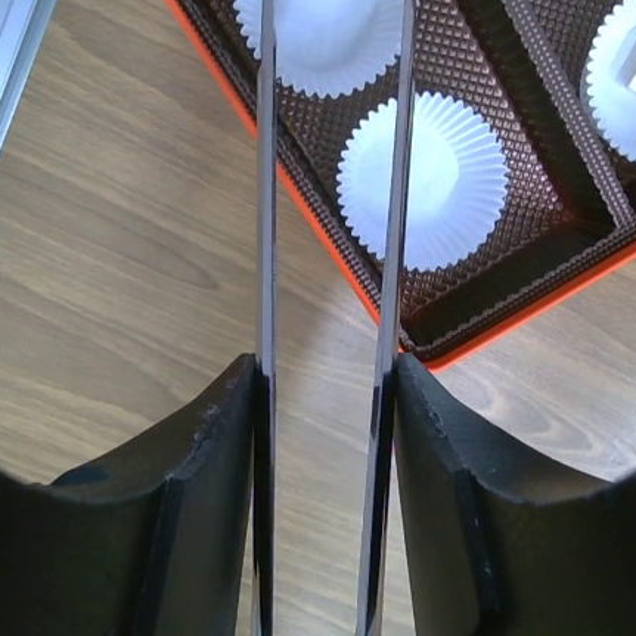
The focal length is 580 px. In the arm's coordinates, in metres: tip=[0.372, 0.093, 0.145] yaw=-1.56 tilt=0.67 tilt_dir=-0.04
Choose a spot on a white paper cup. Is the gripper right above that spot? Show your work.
White paper cup: at (456, 161)
Spot straight below the gripper: (318, 277)
Error right in the picture ≈ 0.058 m
Error up in the picture ≈ 0.053 m
Picture right, in the arm's axes = (cos(yaw), sin(yaw)) = (cos(-1.56), sin(-1.56)) = (0.011, -1.000)
Picture up, in the arm's axes = (-sin(yaw), cos(yaw)) = (1.000, 0.011)
Move = error right · picture right + error up · picture up = 0.058 · (0.011, -1.000) + 0.053 · (1.000, 0.011) = (0.054, -0.057) m
Target = tip + move = (0.372, 0.093) + (0.054, -0.057) = (0.426, 0.036) m
Length of the move = √(0.054² + (-0.057)²) = 0.079 m
Lined up (within 0.02 m)? 0.079 ≥ 0.02, so no
